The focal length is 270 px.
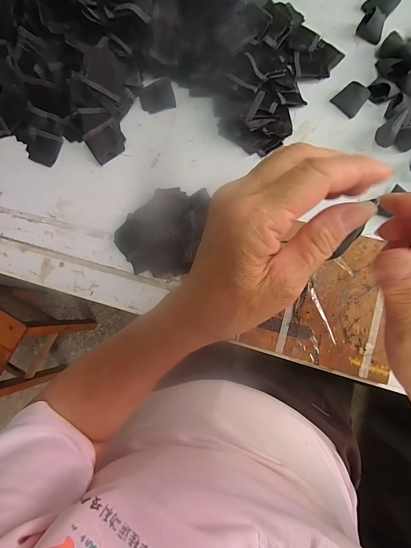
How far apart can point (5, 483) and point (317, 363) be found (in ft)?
1.043

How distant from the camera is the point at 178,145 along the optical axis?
1.381 ft

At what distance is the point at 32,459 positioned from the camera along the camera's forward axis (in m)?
0.187

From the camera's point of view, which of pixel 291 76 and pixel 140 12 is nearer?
pixel 140 12

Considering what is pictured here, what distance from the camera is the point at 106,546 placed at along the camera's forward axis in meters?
0.142

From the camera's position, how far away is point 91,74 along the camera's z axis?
37.3cm

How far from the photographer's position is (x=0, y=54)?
0.402 m

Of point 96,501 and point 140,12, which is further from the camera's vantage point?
point 140,12

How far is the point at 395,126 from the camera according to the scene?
1.202 ft

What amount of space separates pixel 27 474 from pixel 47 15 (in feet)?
1.698

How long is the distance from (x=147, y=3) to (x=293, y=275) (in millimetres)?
449

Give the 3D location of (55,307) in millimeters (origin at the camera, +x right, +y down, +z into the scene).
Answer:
(-659, 147, 1201)

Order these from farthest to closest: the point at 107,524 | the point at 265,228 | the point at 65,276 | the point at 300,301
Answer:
the point at 65,276 → the point at 300,301 → the point at 107,524 → the point at 265,228

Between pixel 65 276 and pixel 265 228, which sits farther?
pixel 65 276

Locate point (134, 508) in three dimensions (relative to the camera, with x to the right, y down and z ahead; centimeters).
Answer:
(-4.2, 13.8, 16.1)

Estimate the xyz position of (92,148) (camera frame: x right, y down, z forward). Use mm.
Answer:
(-171, -190, 415)

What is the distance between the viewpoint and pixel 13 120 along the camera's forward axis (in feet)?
1.409

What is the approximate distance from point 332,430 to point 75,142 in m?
0.564

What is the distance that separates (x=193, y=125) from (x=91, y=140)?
0.156 meters

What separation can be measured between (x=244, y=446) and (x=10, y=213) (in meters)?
0.457

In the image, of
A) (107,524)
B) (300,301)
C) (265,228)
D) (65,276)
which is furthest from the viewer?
(65,276)

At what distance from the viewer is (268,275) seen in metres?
0.130

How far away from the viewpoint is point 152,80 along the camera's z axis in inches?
17.04
